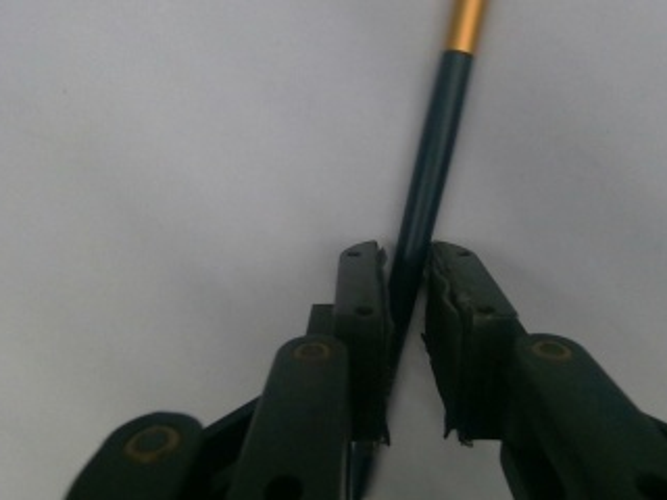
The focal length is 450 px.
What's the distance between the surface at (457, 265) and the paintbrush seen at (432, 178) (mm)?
Estimated: 28 mm.
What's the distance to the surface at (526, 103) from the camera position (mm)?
About 103 mm.
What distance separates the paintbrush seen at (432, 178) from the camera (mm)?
The depth is 103 mm.
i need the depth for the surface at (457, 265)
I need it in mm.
Roughly 83 mm from the viewpoint.
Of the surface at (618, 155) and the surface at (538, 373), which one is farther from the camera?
The surface at (618, 155) is deeper.
